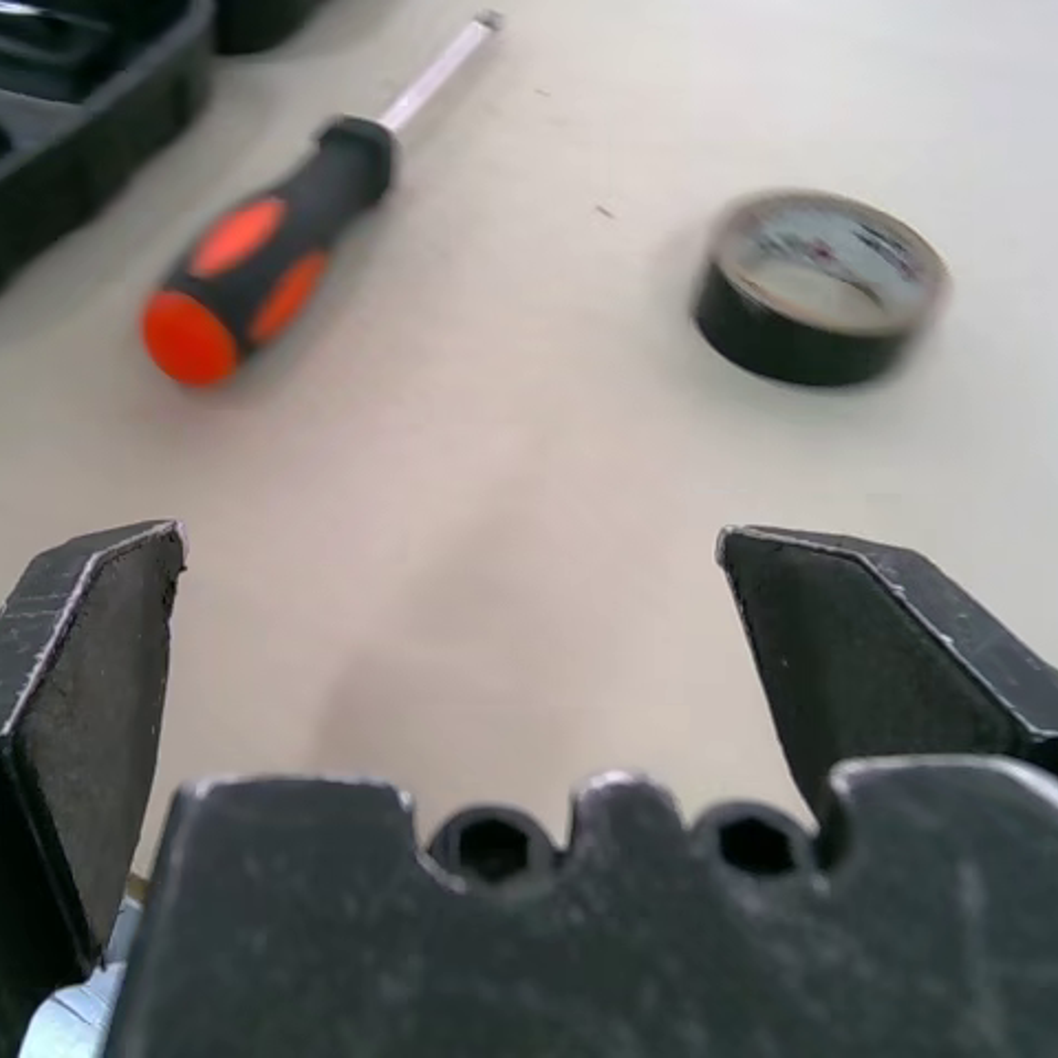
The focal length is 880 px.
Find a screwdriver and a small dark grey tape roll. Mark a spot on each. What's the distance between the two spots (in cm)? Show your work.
Screwdriver: pixel (239, 287), depth ≈ 17.8 cm
Small dark grey tape roll: pixel (816, 232), depth ≈ 20.1 cm
Offset across the image ≈ 13.0 cm
Depth offset = 20.1 − 17.8 = 2.3 cm
Distance = √(offset across the image² + depth offset²) = √(13.0² + 2.3²) = 13.2 cm
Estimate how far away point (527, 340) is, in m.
0.20
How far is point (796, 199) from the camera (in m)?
0.21
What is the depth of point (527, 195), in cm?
23.4
